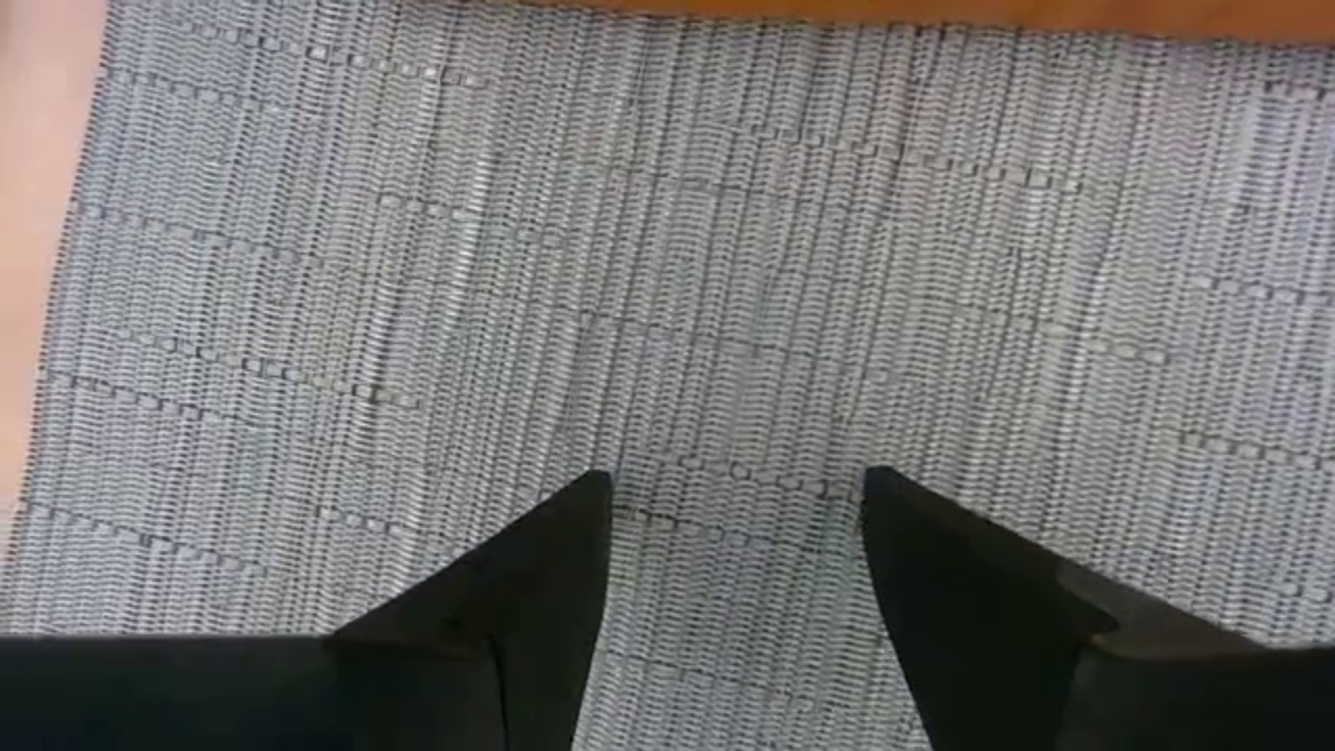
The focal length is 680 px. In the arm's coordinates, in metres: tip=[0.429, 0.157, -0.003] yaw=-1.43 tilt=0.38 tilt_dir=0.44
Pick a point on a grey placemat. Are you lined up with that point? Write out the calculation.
Grey placemat: pixel (497, 247)
Where the gripper would land: (736, 493)
Gap right in the picture ≈ -0.038 m
Gap up in the picture ≈ 0.039 m
Picture right, in the arm's axes = (cos(yaw), sin(yaw)) = (cos(-1.43), sin(-1.43)) = (0.140, -0.990)
Picture up, in the arm's axes = (-sin(yaw), cos(yaw)) = (0.990, 0.140)
Move = gap right · picture right + gap up · picture up = -0.038 · (0.140, -0.990) + 0.039 · (0.990, 0.140) = (0.033, 0.043) m
New position = tip + move = (0.429, 0.157) + (0.033, 0.043) = (0.462, 0.200) m
Length of the move = √(0.033² + 0.043²) = 0.054 m
Lined up (within 0.02 m)? 0.054 ≥ 0.02, so no
